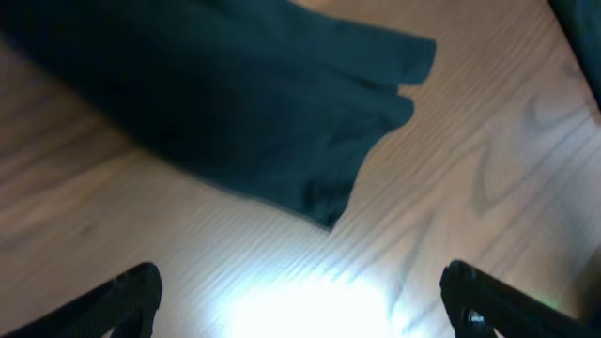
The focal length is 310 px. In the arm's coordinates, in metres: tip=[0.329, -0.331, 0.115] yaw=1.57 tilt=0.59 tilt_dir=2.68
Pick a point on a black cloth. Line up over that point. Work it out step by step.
Black cloth: at (247, 84)
Going straight down, the gripper lands at: (251, 229)
Error right in the picture: about -0.005 m
Error up in the picture: about 0.100 m
Picture right, in the arm's axes = (cos(yaw), sin(yaw)) = (cos(1.57), sin(1.57)) = (0.001, 1.000)
Picture up, in the arm's axes = (-sin(yaw), cos(yaw)) = (-1.000, 0.001)
Move = error right * picture right + error up * picture up = -0.005 * (0.001, 1.000) + 0.100 * (-1.000, 0.001) = (-0.100, -0.005) m
New position = tip + move = (0.329, -0.331) + (-0.100, -0.005) = (0.229, -0.336) m
Length of the move = sqrt((-0.100)^2 + (-0.005)^2) = 0.100 m
Lined up to begin with (within 0.02 m)? 0.100 >= 0.02, so no
